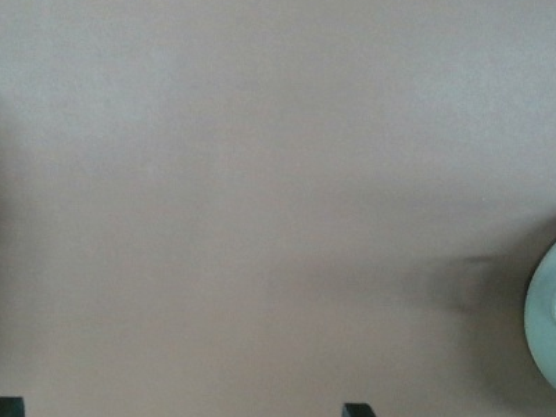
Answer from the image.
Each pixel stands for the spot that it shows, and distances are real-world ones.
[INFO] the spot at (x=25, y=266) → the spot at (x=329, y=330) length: 0.37 metres
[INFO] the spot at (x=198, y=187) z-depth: 0.61 metres
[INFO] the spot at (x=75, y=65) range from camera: 0.58 metres
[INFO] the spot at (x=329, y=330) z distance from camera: 0.65 metres
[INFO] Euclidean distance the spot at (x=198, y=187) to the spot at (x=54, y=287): 0.21 metres
